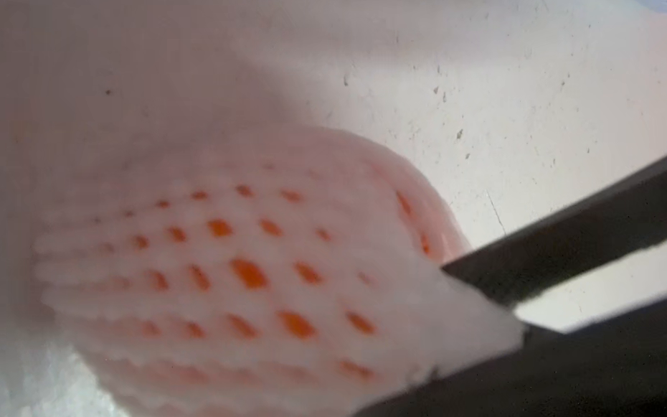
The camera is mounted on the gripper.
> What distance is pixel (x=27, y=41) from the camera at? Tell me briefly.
The camera sees pixel (x=27, y=41) at a depth of 10.8 cm.
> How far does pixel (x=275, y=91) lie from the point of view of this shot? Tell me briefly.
Along the camera's viewing axis, pixel (x=275, y=91) is 13.5 cm out.
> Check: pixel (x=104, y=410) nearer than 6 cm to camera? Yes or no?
no
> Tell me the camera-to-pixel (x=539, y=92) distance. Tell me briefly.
The z-distance from the camera to pixel (x=539, y=92) is 19.7 cm.
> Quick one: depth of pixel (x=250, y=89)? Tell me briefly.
Looking through the camera, pixel (x=250, y=89) is about 13.1 cm away.
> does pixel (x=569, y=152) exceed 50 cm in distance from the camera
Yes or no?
no
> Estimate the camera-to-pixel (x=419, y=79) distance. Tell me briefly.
The distance between the lens and pixel (x=419, y=79) is 15.9 cm.
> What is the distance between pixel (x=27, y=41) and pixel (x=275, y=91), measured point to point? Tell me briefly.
Pixel (x=27, y=41) and pixel (x=275, y=91) sit about 4.9 cm from each other.
